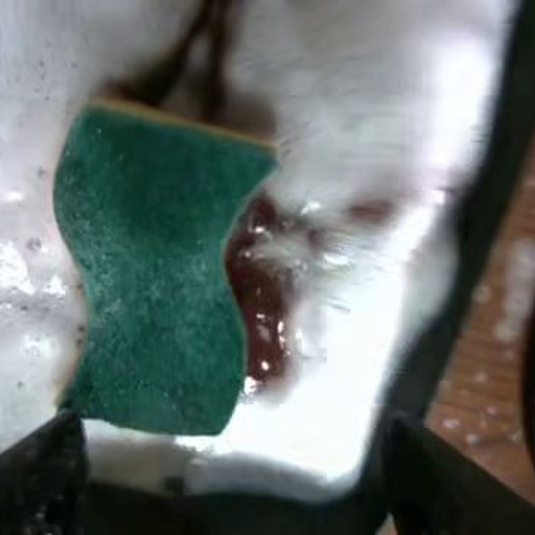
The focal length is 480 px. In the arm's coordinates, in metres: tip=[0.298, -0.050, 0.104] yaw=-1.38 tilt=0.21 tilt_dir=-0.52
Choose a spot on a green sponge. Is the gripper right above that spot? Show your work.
Green sponge: pixel (152, 275)
Where the gripper would land: (201, 295)
Offset right in the image ≈ -0.017 m
Offset up in the image ≈ 0.007 m
Image right, in the arm's axes = (cos(yaw), sin(yaw)) = (cos(-1.38), sin(-1.38)) = (0.190, -0.982)
Image up, in the arm's axes = (-sin(yaw), cos(yaw)) = (0.982, 0.190)
Move = offset right · image right + offset up · image up = -0.017 · (0.190, -0.982) + 0.007 · (0.982, 0.190) = (0.004, 0.018) m
Goal = tip + move = (0.298, -0.050) + (0.004, 0.018) = (0.302, -0.032) m
Length of the move = √(0.004² + 0.018²) = 0.018 m
Lined up (within 0.02 m)? 0.018 < 0.02, so yes
